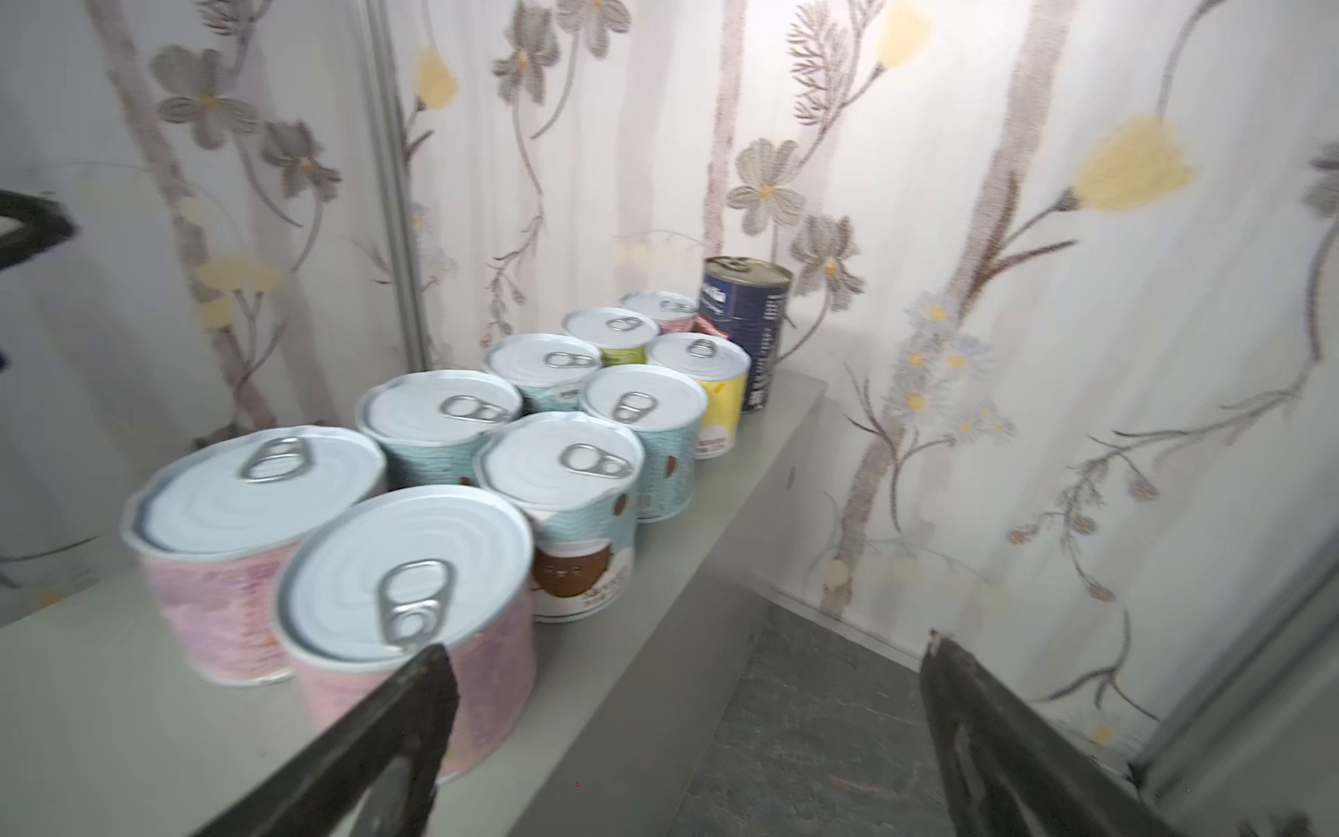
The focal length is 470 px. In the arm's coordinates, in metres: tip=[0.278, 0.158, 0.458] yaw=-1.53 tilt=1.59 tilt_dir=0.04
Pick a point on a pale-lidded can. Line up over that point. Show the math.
Pale-lidded can: at (560, 463)
Where the gripper would land: (664, 786)
Gap right in the picture: about -0.051 m
Gap up in the picture: about 0.119 m
Picture right, in the arm's axes = (cos(yaw), sin(yaw)) = (cos(-1.53), sin(-1.53)) = (0.041, -0.999)
Picture up, in the arm's axes = (-sin(yaw), cos(yaw)) = (0.999, 0.041)
Move = gap right * picture right + gap up * picture up = -0.051 * (0.041, -0.999) + 0.119 * (0.999, 0.041) = (0.117, 0.056) m
Target = tip + move = (0.278, 0.158) + (0.117, 0.056) = (0.395, 0.214) m
Distance to move = sqrt(0.117^2 + 0.056^2) = 0.130 m
Lined up before the move (within 0.02 m)? 0.130 >= 0.02, so no
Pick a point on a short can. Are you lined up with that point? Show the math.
Short can: at (429, 416)
Where the gripper would land: (664, 786)
Gap right in the picture: about -0.121 m
Gap up in the picture: about 0.145 m
Picture right, in the arm's axes = (cos(yaw), sin(yaw)) = (cos(-1.53), sin(-1.53)) = (0.041, -0.999)
Picture up, in the arm's axes = (-sin(yaw), cos(yaw)) = (0.999, 0.041)
Move = gap right * picture right + gap up * picture up = -0.121 * (0.041, -0.999) + 0.145 * (0.999, 0.041) = (0.140, 0.127) m
Target = tip + move = (0.278, 0.158) + (0.140, 0.127) = (0.418, 0.285) m
Distance to move = sqrt(0.140^2 + 0.127^2) = 0.189 m
Lined up (within 0.02 m)? 0.189 >= 0.02, so no
